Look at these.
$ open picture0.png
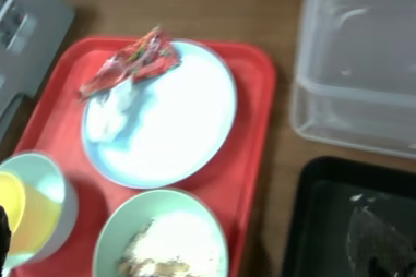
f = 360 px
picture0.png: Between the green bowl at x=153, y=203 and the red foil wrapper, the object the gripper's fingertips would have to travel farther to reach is the red foil wrapper.
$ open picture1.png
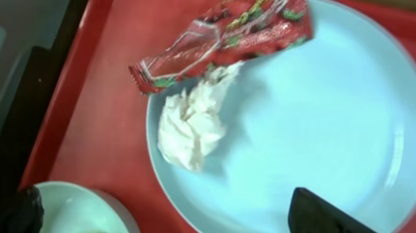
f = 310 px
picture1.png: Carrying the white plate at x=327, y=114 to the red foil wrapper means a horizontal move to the left in the frame.
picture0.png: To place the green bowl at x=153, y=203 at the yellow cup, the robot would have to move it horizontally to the left in the image.
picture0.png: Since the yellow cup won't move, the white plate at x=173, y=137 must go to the left in the image to meet it.
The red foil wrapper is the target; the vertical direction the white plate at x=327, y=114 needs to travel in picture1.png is up.
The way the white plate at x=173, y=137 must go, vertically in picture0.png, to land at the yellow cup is down.
